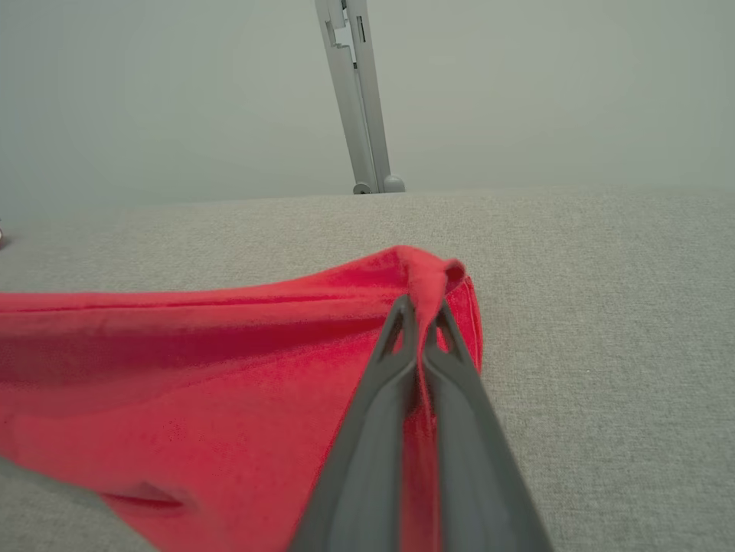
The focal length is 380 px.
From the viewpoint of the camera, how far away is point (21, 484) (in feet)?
0.72

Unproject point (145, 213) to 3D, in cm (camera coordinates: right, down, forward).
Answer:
(-27.1, -7.6, 48.7)

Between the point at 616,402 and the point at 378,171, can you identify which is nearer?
the point at 616,402

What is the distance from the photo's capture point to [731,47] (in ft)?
1.56

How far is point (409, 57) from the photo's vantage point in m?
0.60

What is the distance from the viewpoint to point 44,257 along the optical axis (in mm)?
426

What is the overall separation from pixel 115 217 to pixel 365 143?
410 mm

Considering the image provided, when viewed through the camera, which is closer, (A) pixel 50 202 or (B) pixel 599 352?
(B) pixel 599 352

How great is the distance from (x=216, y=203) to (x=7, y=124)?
0.70 metres

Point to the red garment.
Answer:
[169,368]

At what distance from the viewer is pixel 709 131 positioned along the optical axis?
1.811ft

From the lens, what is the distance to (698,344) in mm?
206

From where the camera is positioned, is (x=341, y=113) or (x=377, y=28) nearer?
(x=377, y=28)

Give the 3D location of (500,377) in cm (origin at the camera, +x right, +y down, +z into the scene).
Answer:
(7.7, 5.9, 21.3)

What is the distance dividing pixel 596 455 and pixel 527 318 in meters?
0.09

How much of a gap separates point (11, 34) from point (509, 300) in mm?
976

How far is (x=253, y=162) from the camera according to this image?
771 mm

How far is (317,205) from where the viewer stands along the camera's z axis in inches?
17.09
